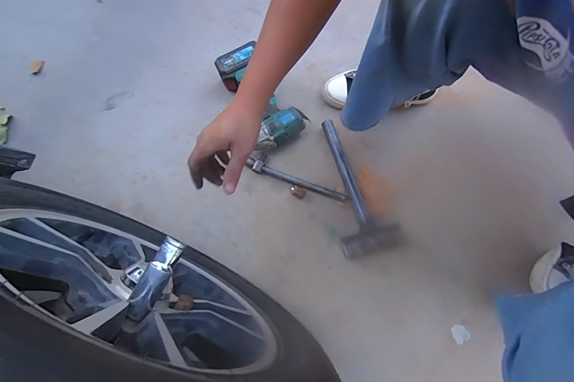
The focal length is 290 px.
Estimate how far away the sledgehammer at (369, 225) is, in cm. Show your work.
Opposite edges: (331, 120), (372, 254)
Actual span across the line of sight ≈ 29.9 cm
Span in pixels = √((372 - 331)² + (254 - 120)²) = 140 px
Depth = focal length × actual span / span in pixels = 290 × 29.9 / 140 = 61.9 cm
